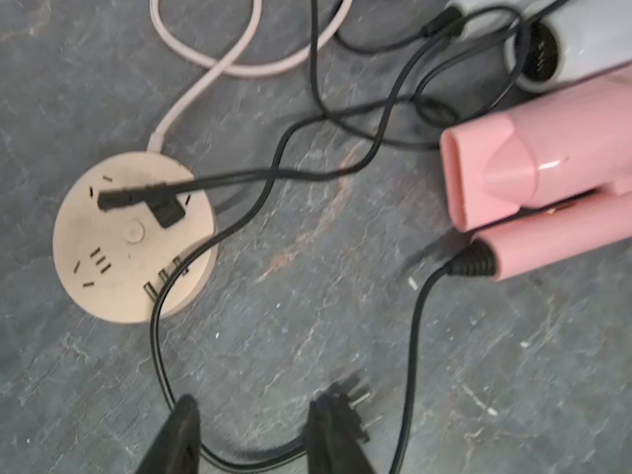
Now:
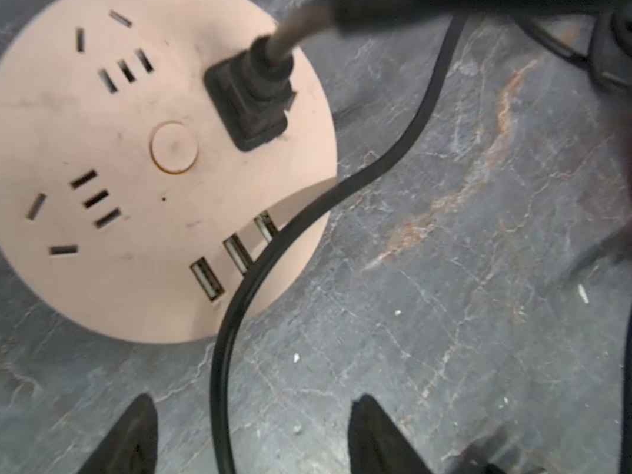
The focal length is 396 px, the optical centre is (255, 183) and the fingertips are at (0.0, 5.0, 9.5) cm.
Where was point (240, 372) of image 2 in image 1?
[185, 344]
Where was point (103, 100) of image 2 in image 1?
[101, 216]
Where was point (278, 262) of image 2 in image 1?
[184, 279]
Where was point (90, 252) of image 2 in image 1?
[99, 284]
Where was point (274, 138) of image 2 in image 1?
[180, 219]
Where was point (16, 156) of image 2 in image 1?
[68, 246]
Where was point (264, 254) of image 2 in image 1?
[173, 275]
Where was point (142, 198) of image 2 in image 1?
[120, 257]
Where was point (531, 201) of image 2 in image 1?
[367, 228]
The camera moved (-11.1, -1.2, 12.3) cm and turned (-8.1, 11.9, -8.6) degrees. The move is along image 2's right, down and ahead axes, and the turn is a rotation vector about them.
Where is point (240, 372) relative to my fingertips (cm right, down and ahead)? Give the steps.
Same point in image 1: (185, 344)
Lens distortion: small
Corrected for the turn = (185, 344) rotated by (8.1, -11.9, 8.6) degrees = (81, 272)
Disparity in x = 81 − 240 = -159 px
Pixels from centre = 81 − 255 = -174 px
Depth = (focal length × move right − pixels from centre × move ahead) / disparity = (396 × (-11.1) − (-174) × 12.3) / (-159) = (-4395.6 − (-2140.2)) / (-159) = -2255.4 / (-159) = 14.2 cm
Right of the camera ≈ -0.6 cm
Down from the camera ≈ 6.3 cm
Offset = (right, down, depth) − fingertips = (-0.6, 6.3, 14.2) − (0.0, 5.0, 9.5) = (-0.6, 1.3, 4.7) cm
Between the fingers? no
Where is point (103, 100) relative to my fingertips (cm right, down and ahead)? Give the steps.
Same point in image 1: (101, 216)
Lens distortion: small
Corrected for the turn = (101, 216) rotated by (8.1, -11.9, 8.6) degrees = (-3, 128)
Disparity in x = -3 − 103 = -106 px
Pixels from centre = -3 − 255 = -258 px
Depth = (focal length × move right − pixels from centre × move ahead) / disparity = (396 × (-11.1) − (-258) × 12.3) / (-106) = (-4395.6 − (-3173.4)) / (-106) = -1222.2 / (-106) = 11.5 cm
Right of the camera = (x − centre x) × depth / focal length = (103 − 255) × 11.5 / 396 = -4.4 cm
Down from the camera = (y − centre y) × depth / focal length = (100 − 183) × 11.5 / 396 = -2.4 cm
Offset = (right, down, depth) − fingertips = (-4.4, -2.4, 11.5) − (0.0, 5.0, 9.5) = (-4.4, -7.4, 2.0) cm
Between the fingers? no
